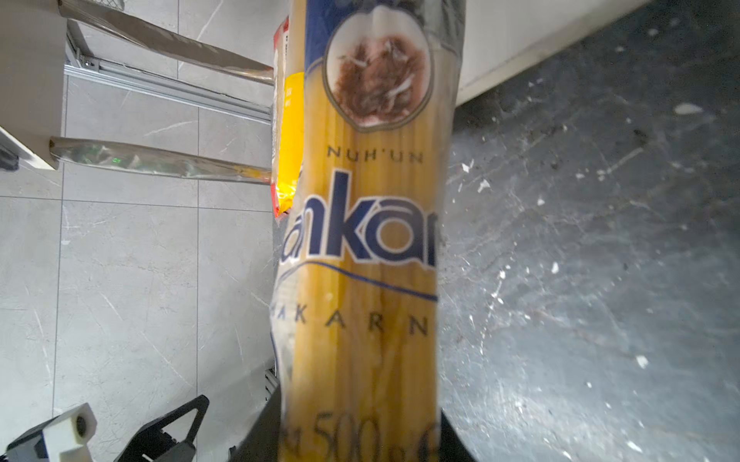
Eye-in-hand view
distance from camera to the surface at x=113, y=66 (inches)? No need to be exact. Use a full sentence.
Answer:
The surface at x=113, y=66 appears at a camera distance of 24 inches.
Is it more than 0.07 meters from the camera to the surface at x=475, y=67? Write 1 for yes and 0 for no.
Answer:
1
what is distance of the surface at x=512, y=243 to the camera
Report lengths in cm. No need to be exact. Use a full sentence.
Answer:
The estimated depth of the surface at x=512, y=243 from the camera is 21 centimeters.
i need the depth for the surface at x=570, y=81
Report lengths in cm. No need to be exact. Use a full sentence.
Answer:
From where the picture was taken, the surface at x=570, y=81 is about 18 centimeters away.
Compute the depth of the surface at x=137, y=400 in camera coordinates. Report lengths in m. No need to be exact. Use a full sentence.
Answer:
Relative to the camera, the surface at x=137, y=400 sits at a depth of 0.60 meters.
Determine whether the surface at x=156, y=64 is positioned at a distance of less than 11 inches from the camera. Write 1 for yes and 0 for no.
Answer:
0
